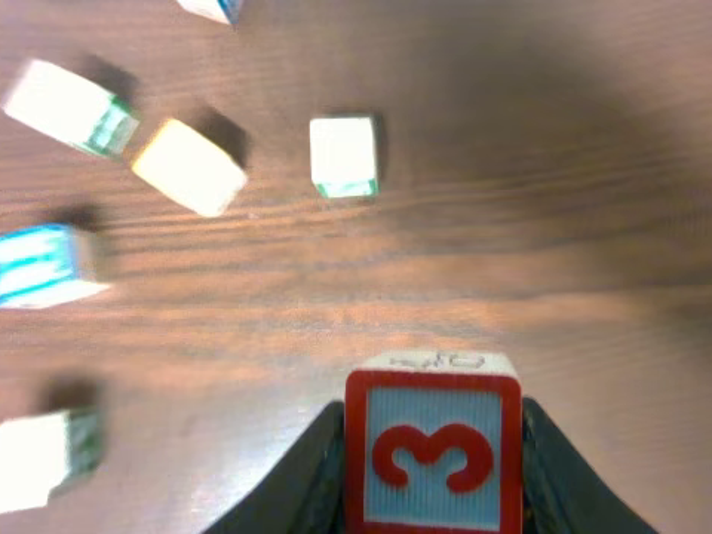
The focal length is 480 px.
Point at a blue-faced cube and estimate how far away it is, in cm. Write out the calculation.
Location: (37, 260)
Edges: (31, 229), (49, 304)
Size in the image = √((49 − 31)² + (304 − 229)²) = 77 px
True size ≈ 3.6 cm
Depth = focal length × true size / size in the image = 480 × 3.6 / 77 = 22.4 cm
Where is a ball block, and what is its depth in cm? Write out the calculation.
Location: (344, 177)
Edges: (342, 118), (345, 196)
Size in the image = √((345 − 342)² + (196 − 118)²) = 78 px
True size ≈ 3.9 cm
Depth = focal length × true size / size in the image = 480 × 3.9 / 78 = 24.0 cm
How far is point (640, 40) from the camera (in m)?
0.282
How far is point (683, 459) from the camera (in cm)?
25.1
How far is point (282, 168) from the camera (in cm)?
26.4
